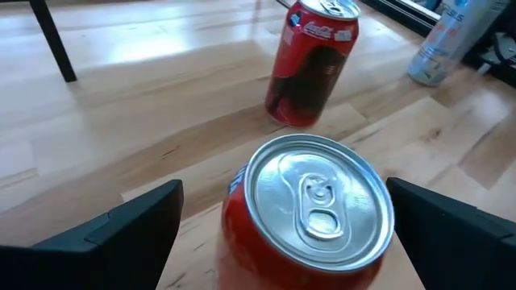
measured depth of the red cola can @ (310, 60) ... 225 mm
L/R of the red cola can @ (310, 60) w.r.t. gripper ... Right
tool-frame up/down offset to the red cola can @ (310, 60) ... 49 mm up
